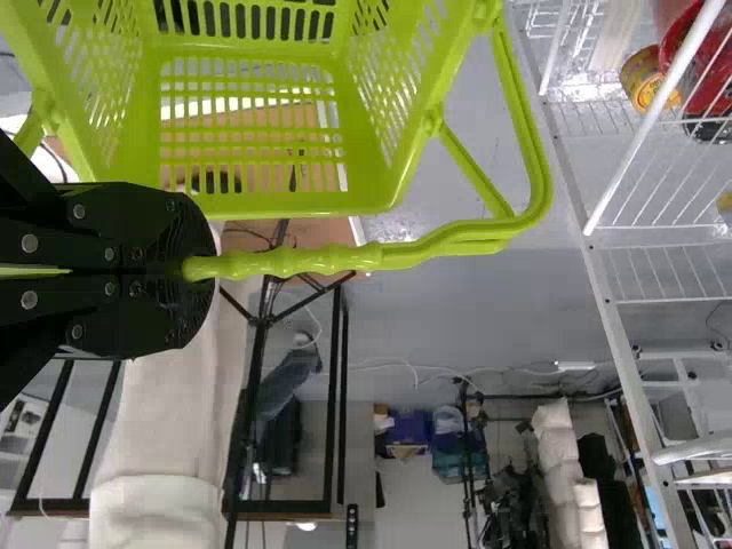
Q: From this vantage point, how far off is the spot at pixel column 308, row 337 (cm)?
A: 239.8
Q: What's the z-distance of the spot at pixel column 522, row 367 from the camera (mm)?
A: 2730
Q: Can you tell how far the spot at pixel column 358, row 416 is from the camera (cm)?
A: 348.6
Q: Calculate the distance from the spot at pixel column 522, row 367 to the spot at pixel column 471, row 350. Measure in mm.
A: 435
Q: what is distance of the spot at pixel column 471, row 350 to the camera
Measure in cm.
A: 252.7
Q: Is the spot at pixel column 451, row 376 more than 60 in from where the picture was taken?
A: Yes.
